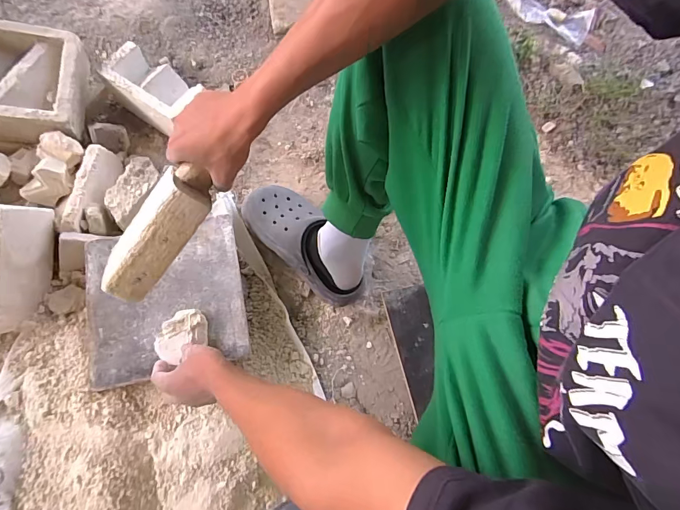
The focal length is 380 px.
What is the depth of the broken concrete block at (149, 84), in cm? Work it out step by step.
Endpoints: (106, 60), (181, 111)
Real size ≈ 19.1 cm
Size in the image = √((181 - 106)² + (111 - 60)²) = 91 px
Depth = focal length · real size / size in the image = 380 · 19.1 / 91 = 79.8 cm
